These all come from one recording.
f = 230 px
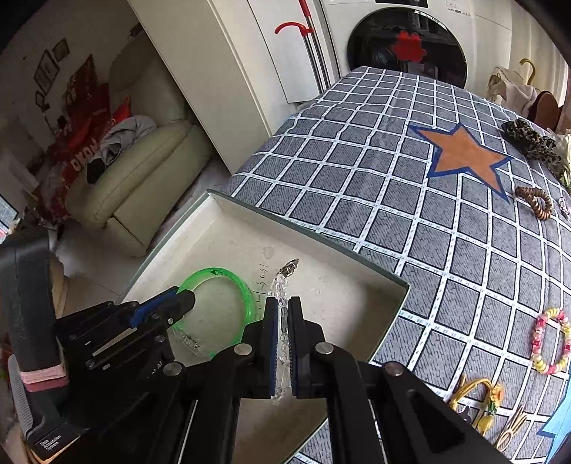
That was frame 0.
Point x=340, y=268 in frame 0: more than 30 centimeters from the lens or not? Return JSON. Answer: {"answer": false}
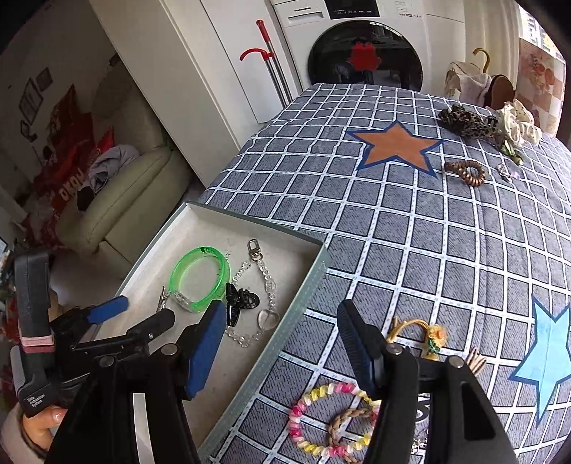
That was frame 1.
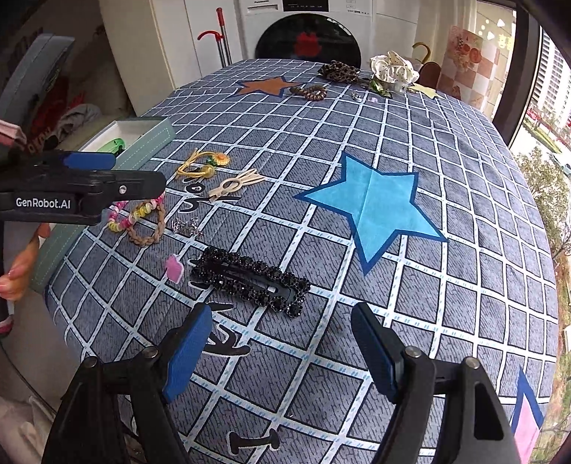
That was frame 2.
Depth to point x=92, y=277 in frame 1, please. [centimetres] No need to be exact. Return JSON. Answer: {"answer_cm": 125}
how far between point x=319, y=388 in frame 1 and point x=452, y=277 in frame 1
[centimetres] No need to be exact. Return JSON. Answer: {"answer_cm": 15}
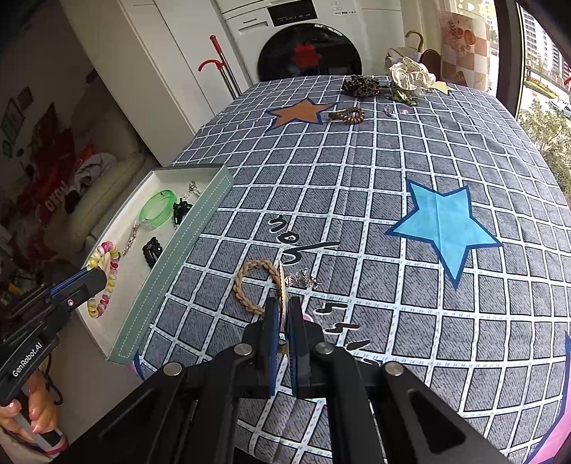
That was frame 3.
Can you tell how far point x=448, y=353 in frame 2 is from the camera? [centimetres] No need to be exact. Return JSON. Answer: {"answer_cm": 11}
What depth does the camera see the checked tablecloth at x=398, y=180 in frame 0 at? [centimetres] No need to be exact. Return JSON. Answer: {"answer_cm": 21}
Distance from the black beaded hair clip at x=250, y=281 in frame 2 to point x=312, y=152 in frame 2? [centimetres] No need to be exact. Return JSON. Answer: {"answer_cm": 16}
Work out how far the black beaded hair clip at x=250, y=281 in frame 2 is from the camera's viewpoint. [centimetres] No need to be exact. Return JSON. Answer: {"answer_cm": 14}
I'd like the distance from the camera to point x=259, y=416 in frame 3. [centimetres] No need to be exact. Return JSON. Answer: {"answer_cm": 14}
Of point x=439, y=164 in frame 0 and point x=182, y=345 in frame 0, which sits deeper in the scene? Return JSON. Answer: {"answer": "point x=439, y=164 in frame 0"}
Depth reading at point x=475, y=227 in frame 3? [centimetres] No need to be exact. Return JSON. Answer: {"answer_cm": 18}
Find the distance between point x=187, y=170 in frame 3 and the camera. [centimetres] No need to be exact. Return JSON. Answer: {"answer_cm": 34}
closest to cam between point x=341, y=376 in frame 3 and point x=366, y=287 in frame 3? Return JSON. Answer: {"answer": "point x=341, y=376 in frame 3"}
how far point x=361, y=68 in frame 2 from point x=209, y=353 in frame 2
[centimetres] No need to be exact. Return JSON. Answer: {"answer_cm": 120}
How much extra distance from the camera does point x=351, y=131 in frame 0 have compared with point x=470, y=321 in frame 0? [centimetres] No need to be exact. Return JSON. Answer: {"answer_cm": 15}
